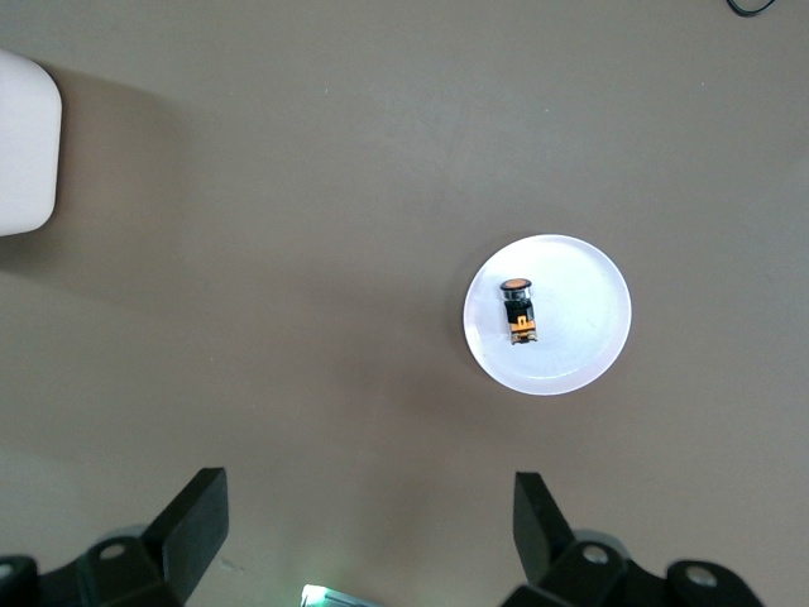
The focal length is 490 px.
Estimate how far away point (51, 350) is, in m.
0.638
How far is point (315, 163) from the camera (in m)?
0.558
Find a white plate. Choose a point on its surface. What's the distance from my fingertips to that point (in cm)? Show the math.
Where the fingertips would meet: pixel (375, 483), depth ≈ 16.4 cm
White plate: pixel (579, 294), depth ≈ 55.5 cm
Ahead = object depth - fingertip depth = 55.5 - 16.4 = 39.1 cm
Right of the fingertips ≈ 20.6 cm
Down from the fingertips ≈ -7.3 cm
Straight-line distance = √(ahead² + right² + down²) = √(39.1² + 20.6² + (-7.3)²) = 44.8 cm
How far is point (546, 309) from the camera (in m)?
0.563
